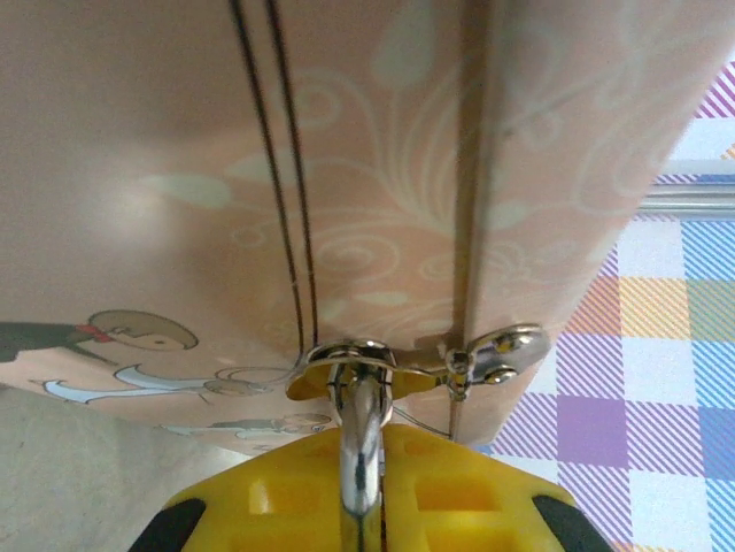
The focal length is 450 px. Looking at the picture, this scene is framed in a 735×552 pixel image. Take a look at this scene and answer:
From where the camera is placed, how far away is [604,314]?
64.7 cm

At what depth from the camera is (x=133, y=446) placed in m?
0.153

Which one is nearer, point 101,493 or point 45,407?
point 45,407

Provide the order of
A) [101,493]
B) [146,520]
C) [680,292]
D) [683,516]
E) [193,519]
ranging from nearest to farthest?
1. [193,519]
2. [101,493]
3. [146,520]
4. [683,516]
5. [680,292]

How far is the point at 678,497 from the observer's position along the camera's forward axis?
1.863 feet

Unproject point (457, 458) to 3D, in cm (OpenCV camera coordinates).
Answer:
(1.6, 2.9, 7.3)

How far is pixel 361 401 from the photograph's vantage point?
69mm

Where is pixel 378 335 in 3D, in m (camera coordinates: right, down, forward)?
(0.003, 0.009, 0.072)

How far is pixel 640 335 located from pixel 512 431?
22.6cm

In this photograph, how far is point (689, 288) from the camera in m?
0.634

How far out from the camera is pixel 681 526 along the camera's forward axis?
1.835ft

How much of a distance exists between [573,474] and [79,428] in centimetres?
63.3

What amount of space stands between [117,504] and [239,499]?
0.114m

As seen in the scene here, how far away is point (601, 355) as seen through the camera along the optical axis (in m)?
0.632

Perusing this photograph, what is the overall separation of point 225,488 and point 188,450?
0.453 ft

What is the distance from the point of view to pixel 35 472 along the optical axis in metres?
0.117

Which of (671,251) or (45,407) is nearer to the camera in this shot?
(45,407)

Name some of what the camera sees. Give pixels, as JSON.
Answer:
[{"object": "small silver clasp", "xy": [496, 352]}]
